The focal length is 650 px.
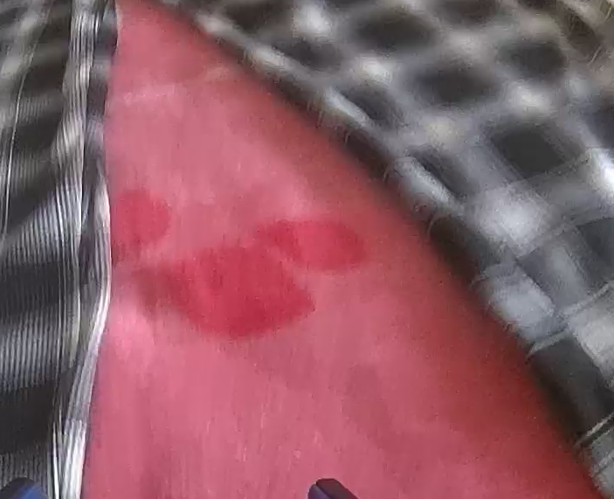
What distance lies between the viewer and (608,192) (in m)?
0.247

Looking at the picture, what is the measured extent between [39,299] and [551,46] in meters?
0.285

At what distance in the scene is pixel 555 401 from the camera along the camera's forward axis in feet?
0.619

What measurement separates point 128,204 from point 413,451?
6.34 inches

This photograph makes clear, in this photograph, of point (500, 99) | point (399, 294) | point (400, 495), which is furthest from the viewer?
point (500, 99)

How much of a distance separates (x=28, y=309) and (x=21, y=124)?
15.2 centimetres

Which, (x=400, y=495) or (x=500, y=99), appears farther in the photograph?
(x=500, y=99)

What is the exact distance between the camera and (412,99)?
0.298m

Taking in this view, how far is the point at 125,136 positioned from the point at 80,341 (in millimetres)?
131

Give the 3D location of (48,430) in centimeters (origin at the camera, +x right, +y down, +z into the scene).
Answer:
(-8.3, 5.8, 19.4)

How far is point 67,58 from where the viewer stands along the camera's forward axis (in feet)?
1.256

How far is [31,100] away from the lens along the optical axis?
35.6 cm

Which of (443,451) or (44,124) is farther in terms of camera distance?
(44,124)

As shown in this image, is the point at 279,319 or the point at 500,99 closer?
the point at 279,319

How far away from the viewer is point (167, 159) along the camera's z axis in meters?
0.296

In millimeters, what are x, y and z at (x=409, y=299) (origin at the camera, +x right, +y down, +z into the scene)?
(35, 16, 223)

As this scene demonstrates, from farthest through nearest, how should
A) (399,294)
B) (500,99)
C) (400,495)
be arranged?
(500,99)
(399,294)
(400,495)

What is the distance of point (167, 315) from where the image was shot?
0.749 feet

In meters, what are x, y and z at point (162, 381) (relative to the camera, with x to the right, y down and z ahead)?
(-0.047, 0.043, 0.208)

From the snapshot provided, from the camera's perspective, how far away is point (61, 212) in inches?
10.59

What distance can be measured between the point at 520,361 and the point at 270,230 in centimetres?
10.7

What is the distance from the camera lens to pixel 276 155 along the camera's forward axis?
0.287m

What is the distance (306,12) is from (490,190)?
178mm
